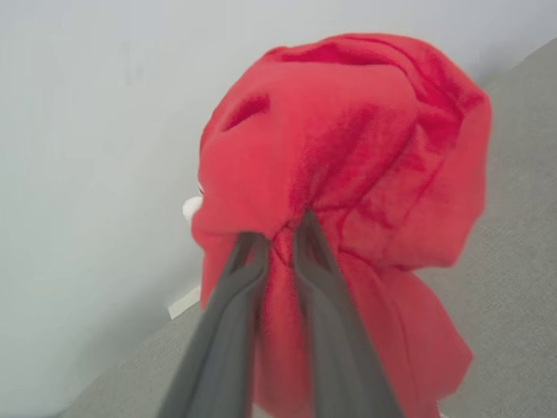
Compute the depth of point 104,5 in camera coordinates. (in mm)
The distance from the camera to point 104,5 is 323 mm.

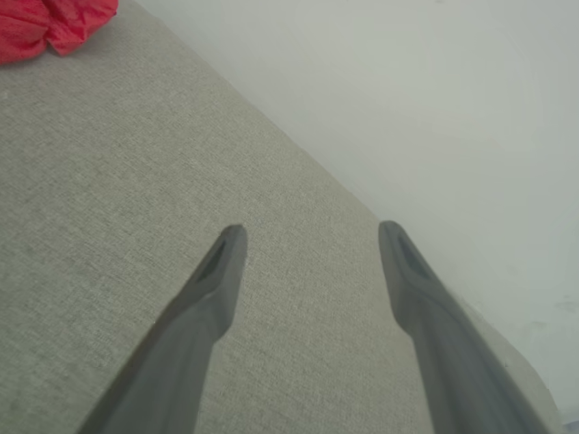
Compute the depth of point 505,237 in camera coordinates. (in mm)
The distance from the camera to point 505,237 is 668 mm.

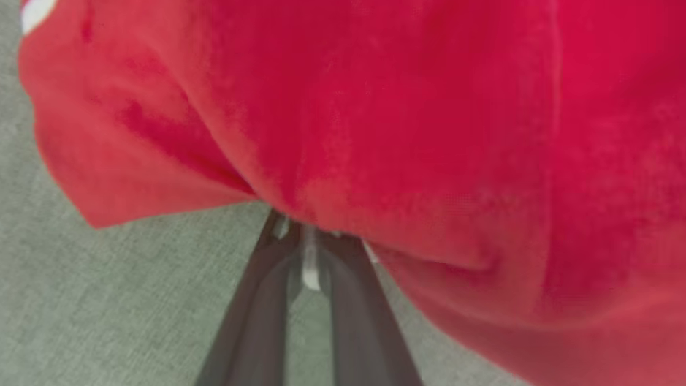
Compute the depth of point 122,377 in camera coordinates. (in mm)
The distance from the camera to point 122,377 is 110 mm.

